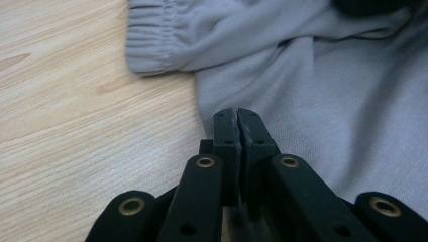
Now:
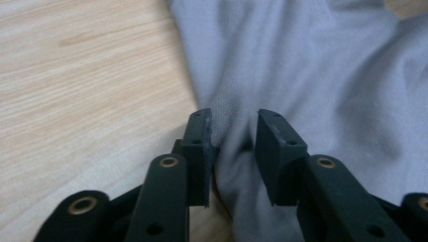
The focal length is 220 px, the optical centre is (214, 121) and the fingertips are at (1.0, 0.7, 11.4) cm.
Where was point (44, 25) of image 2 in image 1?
[82, 67]
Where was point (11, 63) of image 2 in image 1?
[51, 116]
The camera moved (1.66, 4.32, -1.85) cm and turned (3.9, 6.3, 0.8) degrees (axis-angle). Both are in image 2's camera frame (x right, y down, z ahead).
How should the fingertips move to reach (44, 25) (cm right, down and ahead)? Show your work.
Same point in image 1: (82, 67)
Lens distortion: small
Without the rotation = (82, 67) rotated by (-3.9, -6.3, -0.8) degrees = (48, 81)
Disparity in y = 81 - 25 = 56 px
Pixels from centre = 81 - 121 = -40 px
Depth = (focal length · move down - pixels from centre · move ahead) / disparity = (220 · 4.32 - (-40) · (-1.85)) / 56 = (950.4 - 74) / 56 = 876.4 / 56 = 15.7 cm
Right of the camera = (x - centre x) · depth / focal length = (44 - 214) · 15.7 / 220 = -12.1 cm
Down from the camera = (y - centre y) · depth / focal length = (25 - 121) · 15.7 / 220 = -6.9 cm
Offset = (right, down, depth) - fingertips = (-12.1, -6.9, 15.7) - (1.0, 0.7, 11.4) = (-13.1, -7.6, 4.3) cm
Is that point where the fingertips would close? no
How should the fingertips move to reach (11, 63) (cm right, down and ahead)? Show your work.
Same point in image 1: (51, 116)
Lens distortion: small
Without the rotation = (51, 116) rotated by (-3.9, -6.3, -0.8) degrees = (10, 134)
Disparity in y = 134 - 63 = 71 px
Pixels from centre = 134 - 121 = 13 px
Depth = (focal length · move down - pixels from centre · move ahead) / disparity = (220 · 4.32 - 13 · (-1.85)) / 71 = (950.4 - (-24.05)) / 71 = 974.45 / 71 = 13.7 cm
Right of the camera = (x - centre x) · depth / focal length = (11 - 214) · 13.7 / 220 = -12.6 cm
Down from the camera = (y - centre y) · depth / focal length = (63 - 121) · 13.7 / 220 = -3.6 cm
Offset = (right, down, depth) - fingertips = (-12.6, -3.6, 13.7) - (1.0, 0.7, 11.4) = (-13.6, -4.3, 2.3) cm
Is that point where the fingertips would close? no
